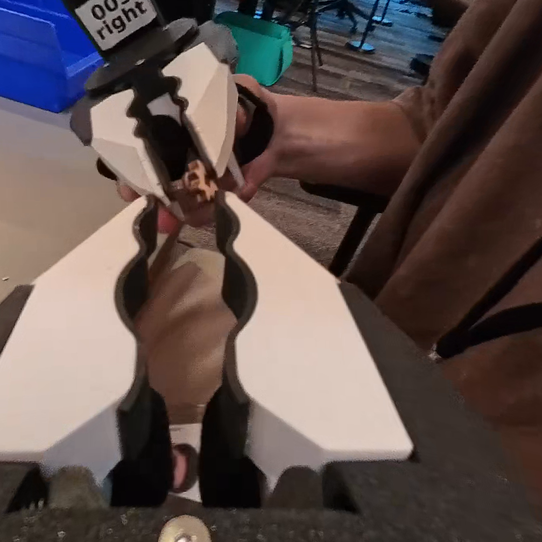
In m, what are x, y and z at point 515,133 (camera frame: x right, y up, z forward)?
(0.115, 0.068, 0.232)

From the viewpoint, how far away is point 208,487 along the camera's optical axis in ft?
0.755

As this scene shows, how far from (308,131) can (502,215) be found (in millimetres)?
153

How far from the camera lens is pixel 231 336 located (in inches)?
3.30

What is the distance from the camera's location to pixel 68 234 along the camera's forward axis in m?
0.327

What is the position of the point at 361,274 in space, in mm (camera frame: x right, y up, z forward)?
(64, -1, 350)

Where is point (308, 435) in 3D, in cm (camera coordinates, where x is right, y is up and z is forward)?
(0.5, -2.4, 7.0)

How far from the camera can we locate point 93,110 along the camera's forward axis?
20.6cm

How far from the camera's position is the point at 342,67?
3187 millimetres

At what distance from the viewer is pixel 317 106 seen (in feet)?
1.134

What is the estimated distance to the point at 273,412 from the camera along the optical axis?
7.1 cm

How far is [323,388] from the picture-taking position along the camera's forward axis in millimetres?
77

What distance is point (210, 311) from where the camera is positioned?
0.321m

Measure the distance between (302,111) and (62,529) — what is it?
327mm
